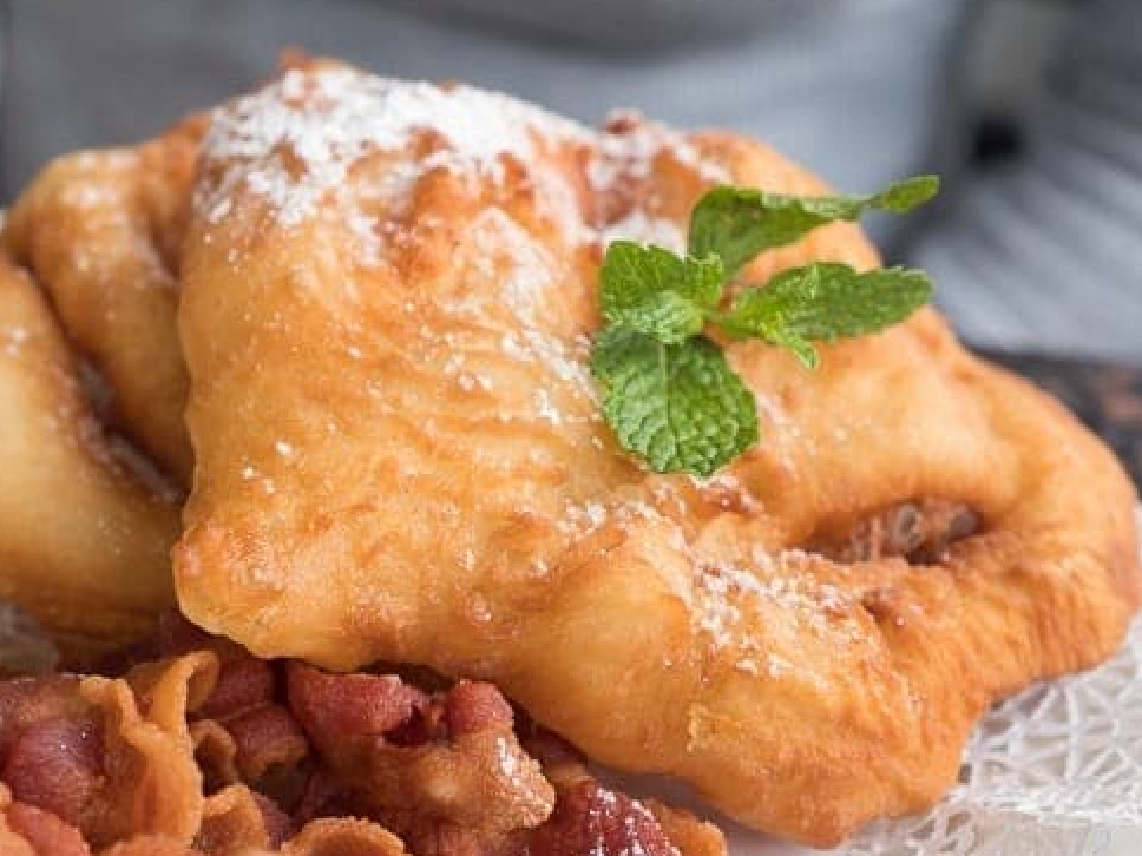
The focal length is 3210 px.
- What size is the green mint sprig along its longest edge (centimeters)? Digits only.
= 5.5
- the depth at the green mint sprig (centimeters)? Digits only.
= 43.8
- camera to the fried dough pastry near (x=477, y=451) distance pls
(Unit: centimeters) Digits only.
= 42.0
